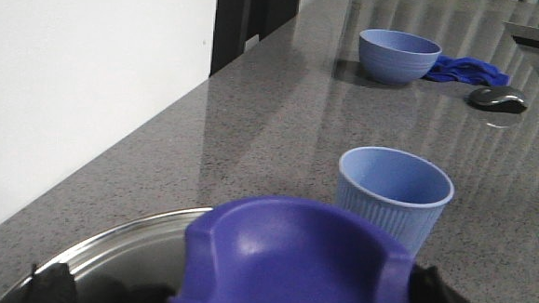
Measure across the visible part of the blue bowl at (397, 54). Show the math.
Real size ≈ 13.6 cm
Opposite edges: (358, 53), (435, 63)
Apparent size = sqrt((435 - 358)^2 + (63 - 53)^2) = 78 px
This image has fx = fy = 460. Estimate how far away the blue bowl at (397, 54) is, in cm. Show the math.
Distance from the camera = focal length * real size / apparent size = 460 * 13.6 / 78 = 80.2 cm
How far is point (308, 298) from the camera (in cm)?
11.0
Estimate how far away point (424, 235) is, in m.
0.35
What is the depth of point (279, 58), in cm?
91.9
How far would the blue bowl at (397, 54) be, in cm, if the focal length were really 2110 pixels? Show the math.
Distance from the camera = focal length * real size / apparent size = 2110 * 13.6 / 78 = 367.9 cm
